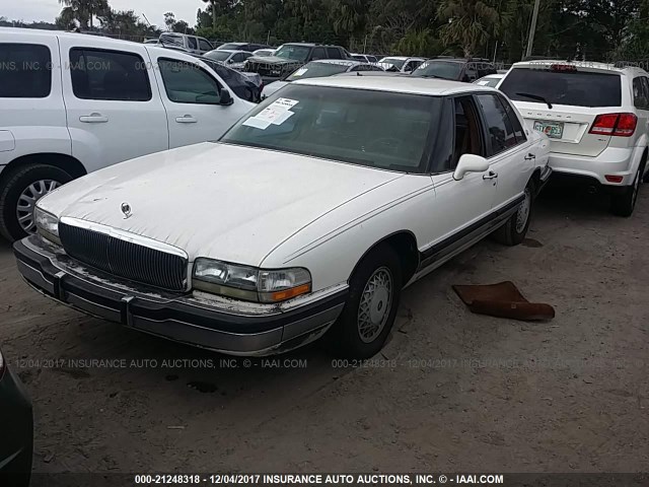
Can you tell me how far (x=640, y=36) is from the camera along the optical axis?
73.9 ft

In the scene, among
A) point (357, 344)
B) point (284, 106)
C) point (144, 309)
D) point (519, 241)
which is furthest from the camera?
point (519, 241)

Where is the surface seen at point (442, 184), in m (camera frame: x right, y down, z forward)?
(0.78, -0.39, 4.10)

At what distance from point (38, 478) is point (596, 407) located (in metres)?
2.89

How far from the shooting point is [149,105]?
6098mm

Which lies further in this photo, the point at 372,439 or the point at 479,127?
the point at 479,127

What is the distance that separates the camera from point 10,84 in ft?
17.1

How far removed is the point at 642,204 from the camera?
26.9 ft

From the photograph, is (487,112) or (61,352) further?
(487,112)

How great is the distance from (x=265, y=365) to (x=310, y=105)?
6.48 ft

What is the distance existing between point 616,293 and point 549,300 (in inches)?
26.1

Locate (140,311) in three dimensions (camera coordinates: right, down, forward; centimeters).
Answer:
(-89, 33, 300)

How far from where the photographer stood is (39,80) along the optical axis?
211 inches

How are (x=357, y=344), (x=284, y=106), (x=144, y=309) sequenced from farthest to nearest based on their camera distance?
(x=284, y=106) → (x=357, y=344) → (x=144, y=309)

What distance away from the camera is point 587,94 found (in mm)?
6879

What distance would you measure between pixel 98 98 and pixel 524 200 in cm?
415

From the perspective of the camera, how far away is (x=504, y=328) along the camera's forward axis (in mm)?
4398

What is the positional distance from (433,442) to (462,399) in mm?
482

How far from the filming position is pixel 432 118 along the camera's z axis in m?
4.25

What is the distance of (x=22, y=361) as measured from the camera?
3561 millimetres

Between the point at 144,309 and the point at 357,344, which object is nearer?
the point at 144,309

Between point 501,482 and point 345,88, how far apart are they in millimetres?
2901

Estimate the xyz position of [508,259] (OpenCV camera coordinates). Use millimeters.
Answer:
(1732, 148, 5816)
